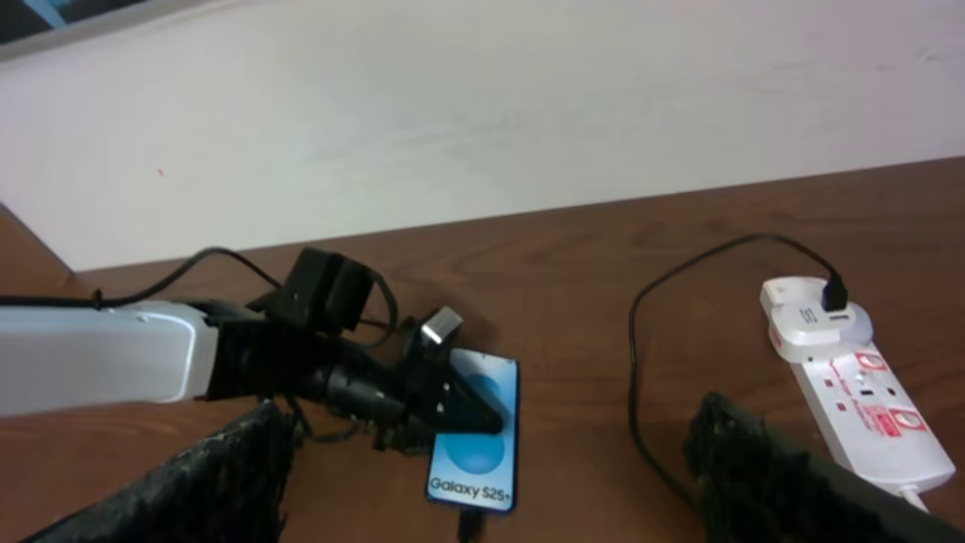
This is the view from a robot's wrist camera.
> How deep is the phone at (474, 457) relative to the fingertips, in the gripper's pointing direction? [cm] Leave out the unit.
25.3
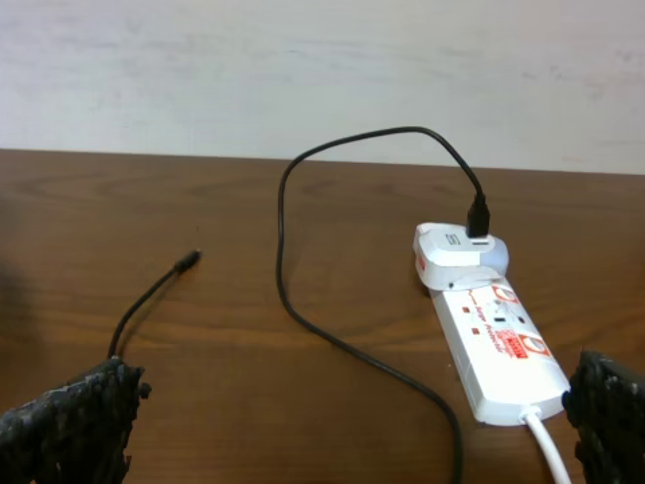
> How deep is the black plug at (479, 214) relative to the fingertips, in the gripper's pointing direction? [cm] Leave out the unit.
24.6
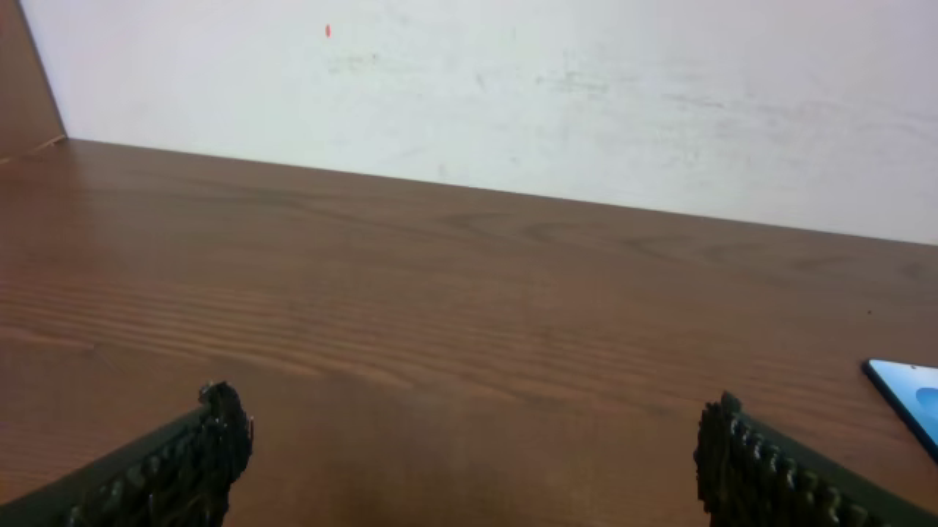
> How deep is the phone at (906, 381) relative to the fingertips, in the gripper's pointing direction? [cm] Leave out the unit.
22.0
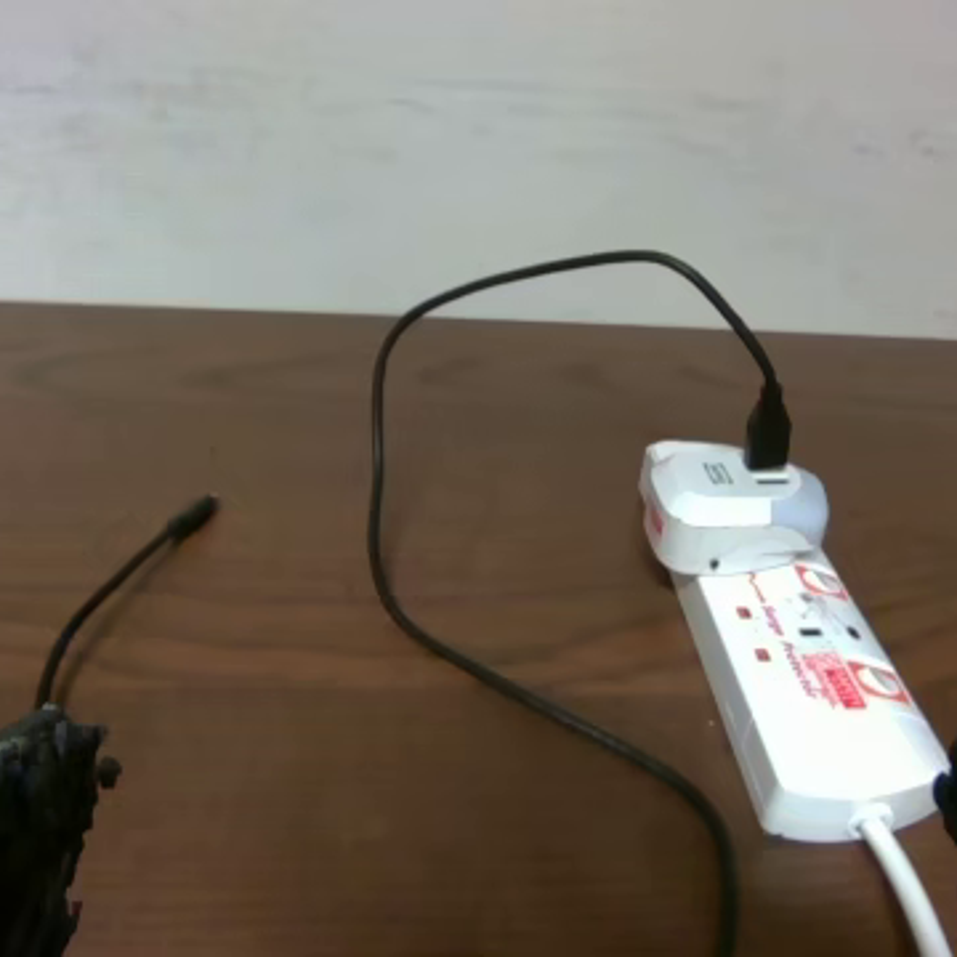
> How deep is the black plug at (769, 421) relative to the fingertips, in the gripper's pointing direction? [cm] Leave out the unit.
24.7
